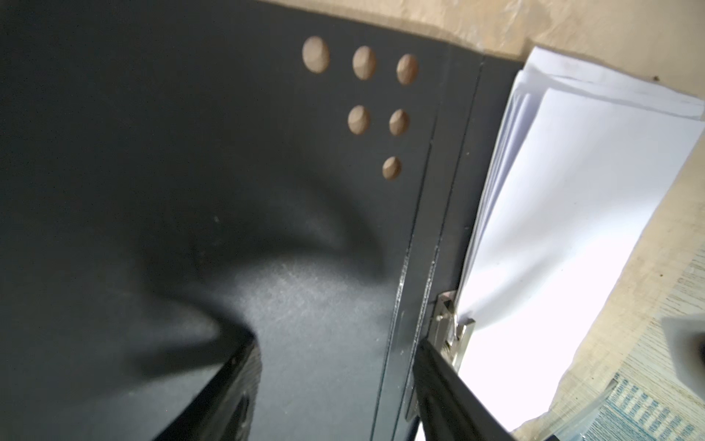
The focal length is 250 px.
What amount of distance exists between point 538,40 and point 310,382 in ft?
0.535

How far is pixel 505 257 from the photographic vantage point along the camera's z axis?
13.8cm

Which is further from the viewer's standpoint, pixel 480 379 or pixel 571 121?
pixel 480 379

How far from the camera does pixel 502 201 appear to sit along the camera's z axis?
0.118 meters

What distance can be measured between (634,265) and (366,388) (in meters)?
0.319

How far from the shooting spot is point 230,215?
7.0cm

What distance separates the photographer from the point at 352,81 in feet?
0.231

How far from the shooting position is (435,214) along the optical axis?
0.341 feet

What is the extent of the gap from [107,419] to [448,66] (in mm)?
154

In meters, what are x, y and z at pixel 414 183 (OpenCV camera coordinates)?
(0.027, -0.011, 0.093)

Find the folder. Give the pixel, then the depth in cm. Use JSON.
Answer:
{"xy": [191, 153], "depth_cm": 6.1}

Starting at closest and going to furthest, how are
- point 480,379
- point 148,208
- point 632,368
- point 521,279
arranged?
point 148,208
point 521,279
point 480,379
point 632,368

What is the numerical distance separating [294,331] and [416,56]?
10.0 centimetres

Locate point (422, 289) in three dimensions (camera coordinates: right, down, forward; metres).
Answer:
(0.039, 0.035, 0.120)

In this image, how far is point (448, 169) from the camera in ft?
0.321

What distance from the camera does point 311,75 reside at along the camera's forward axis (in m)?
0.065

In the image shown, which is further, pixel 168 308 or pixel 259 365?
pixel 259 365

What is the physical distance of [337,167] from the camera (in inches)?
3.08
